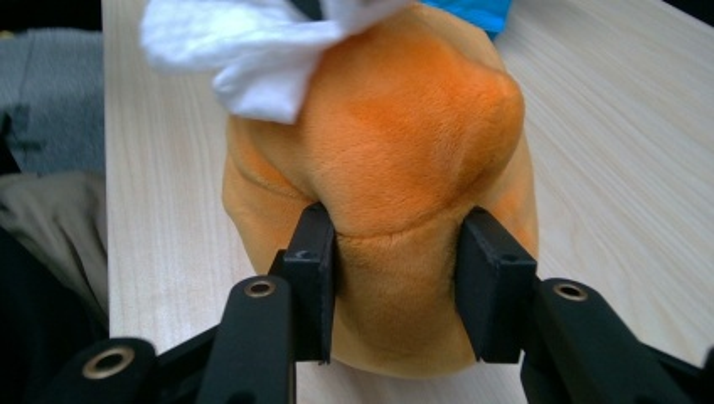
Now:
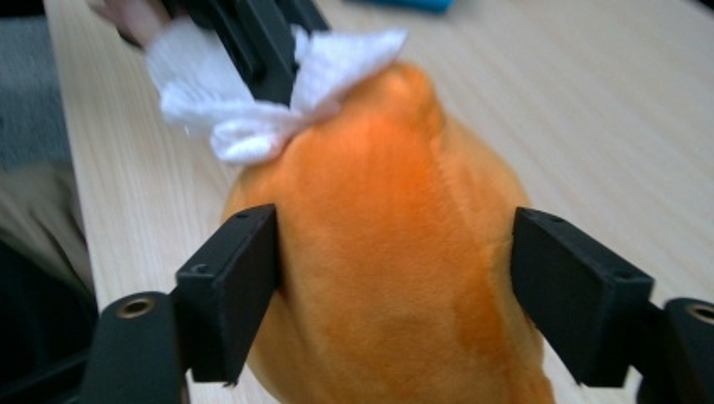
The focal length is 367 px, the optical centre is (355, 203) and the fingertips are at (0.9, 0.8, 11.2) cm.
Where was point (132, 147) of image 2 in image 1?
[166, 150]
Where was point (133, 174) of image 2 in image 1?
[165, 176]
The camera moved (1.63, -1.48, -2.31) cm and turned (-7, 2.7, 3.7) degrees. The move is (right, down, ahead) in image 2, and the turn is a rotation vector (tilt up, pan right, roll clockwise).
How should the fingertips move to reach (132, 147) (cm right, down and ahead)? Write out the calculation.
Same point in image 1: (166, 150)
Lens distortion: small
Without the rotation = (166, 150) rotated by (7, -2.7, -3.7) degrees = (134, 115)
Parallax in y = 115 - 147 = -32 px
Pixels from centre = 115 - 203 = -88 px
Depth = (focal length * move down - pixels from centre * move ahead) / parallax = (367 * (-1.48) - (-88) * (-2.31)) / (-32) = (-543.16 - 203.28) / (-32) = -746.44 / (-32) = 23.3 cm
Right of the camera = (x - centre x) * depth / focal length = (132 - 355) * 23.3 / 367 = -14.2 cm
Down from the camera = (y - centre y) * depth / focal length = (147 - 203) * 23.3 / 367 = -3.6 cm
From the fingertips = (right, down, depth) - fingertips = (-14.2, -3.6, 23.3) - (0.9, 0.8, 11.2) = (-15.1, -4.4, 12.1) cm
Between the fingers? no
